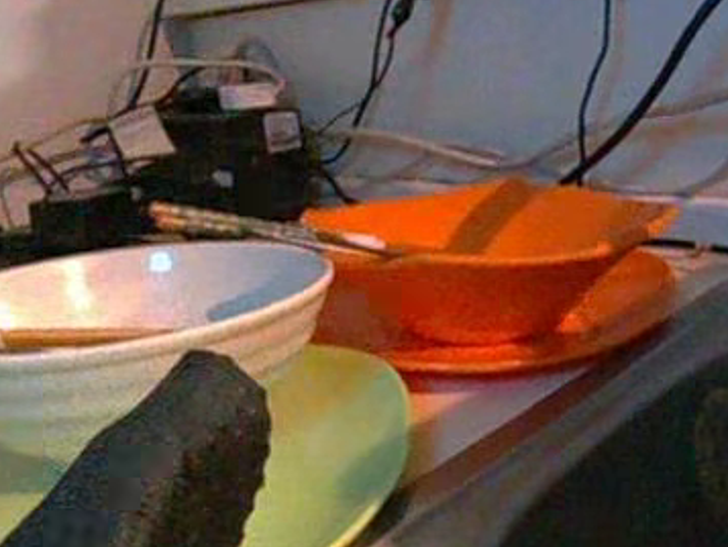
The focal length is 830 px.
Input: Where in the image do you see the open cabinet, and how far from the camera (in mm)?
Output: I can't spot any open cabinet.
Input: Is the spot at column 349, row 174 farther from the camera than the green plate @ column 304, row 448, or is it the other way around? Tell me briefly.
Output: Looks like the spot at column 349, row 174.
